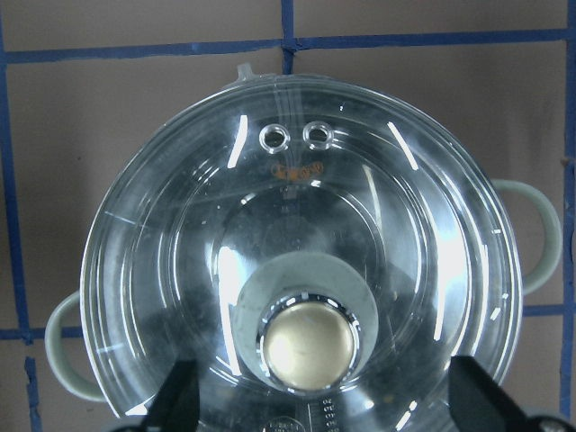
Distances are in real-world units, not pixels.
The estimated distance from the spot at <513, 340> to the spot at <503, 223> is 6.6 cm.
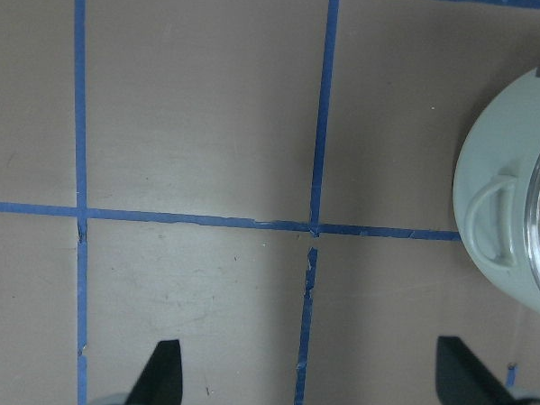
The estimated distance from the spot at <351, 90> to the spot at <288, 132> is 7.4 cm.
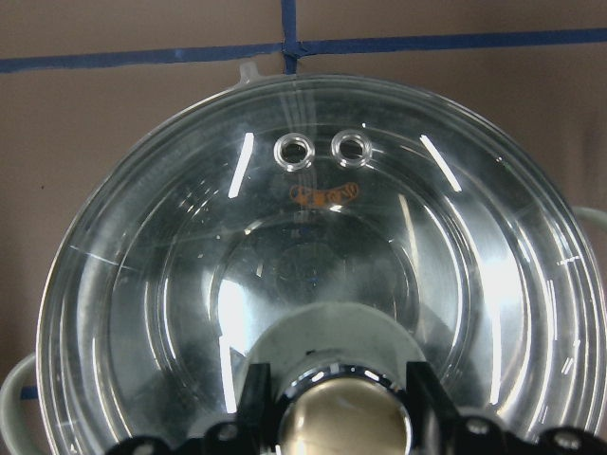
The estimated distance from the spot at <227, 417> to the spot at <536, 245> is 15.1 cm.
